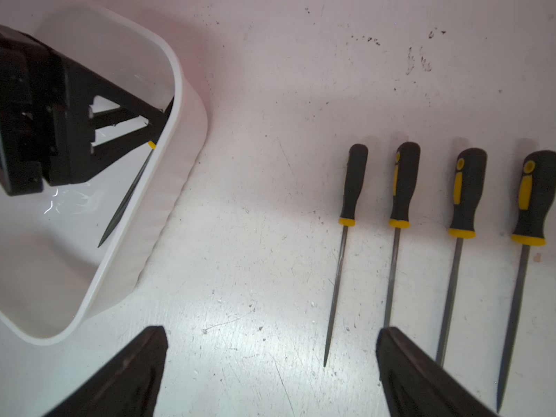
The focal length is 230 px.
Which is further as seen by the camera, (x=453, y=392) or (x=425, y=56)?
(x=425, y=56)

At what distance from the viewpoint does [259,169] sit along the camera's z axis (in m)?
0.221

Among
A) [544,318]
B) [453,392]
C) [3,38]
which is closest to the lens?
[453,392]

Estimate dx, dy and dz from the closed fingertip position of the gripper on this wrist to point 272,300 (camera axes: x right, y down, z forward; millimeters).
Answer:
(-6, 27, 117)

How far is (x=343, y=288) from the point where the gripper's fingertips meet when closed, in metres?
0.120

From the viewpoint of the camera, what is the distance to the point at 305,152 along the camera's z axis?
21.4cm

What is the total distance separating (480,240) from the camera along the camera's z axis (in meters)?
0.183

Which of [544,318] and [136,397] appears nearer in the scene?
[136,397]

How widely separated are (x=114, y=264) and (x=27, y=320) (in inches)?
3.65

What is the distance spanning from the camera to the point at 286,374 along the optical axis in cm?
20.6

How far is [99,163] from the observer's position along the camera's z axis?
0.542 feet

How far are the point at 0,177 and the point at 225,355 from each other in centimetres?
19.9

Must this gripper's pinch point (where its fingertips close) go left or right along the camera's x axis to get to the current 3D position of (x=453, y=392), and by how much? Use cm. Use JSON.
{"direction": "right", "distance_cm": 4.6}

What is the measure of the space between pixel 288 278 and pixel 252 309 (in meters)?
0.043

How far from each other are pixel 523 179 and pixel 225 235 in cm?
23.9

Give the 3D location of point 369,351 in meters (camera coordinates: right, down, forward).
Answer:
(0.076, 0.111, 0.194)

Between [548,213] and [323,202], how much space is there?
167 mm

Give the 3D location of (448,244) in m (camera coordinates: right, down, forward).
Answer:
(0.136, 0.027, 0.187)

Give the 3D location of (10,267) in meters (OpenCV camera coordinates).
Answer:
(-0.263, 0.054, 0.227)

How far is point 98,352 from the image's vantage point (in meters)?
0.244

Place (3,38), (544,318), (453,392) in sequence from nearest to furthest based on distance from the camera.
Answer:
(453,392) → (3,38) → (544,318)

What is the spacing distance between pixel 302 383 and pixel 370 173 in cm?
18.0

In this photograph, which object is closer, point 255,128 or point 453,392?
point 453,392

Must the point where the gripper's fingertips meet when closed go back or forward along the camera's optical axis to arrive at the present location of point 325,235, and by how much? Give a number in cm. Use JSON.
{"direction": "forward", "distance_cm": 11.1}

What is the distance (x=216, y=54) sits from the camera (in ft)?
0.771

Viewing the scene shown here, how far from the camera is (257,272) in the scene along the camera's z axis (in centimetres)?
21.6

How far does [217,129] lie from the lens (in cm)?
23.1
